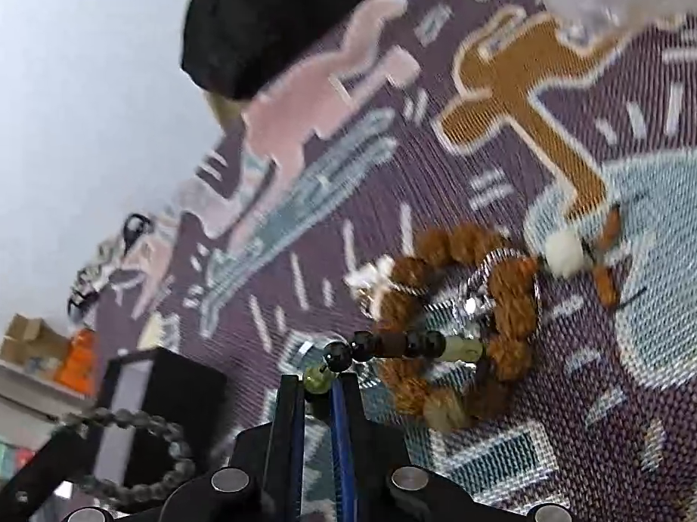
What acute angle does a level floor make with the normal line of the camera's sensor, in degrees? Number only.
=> 37
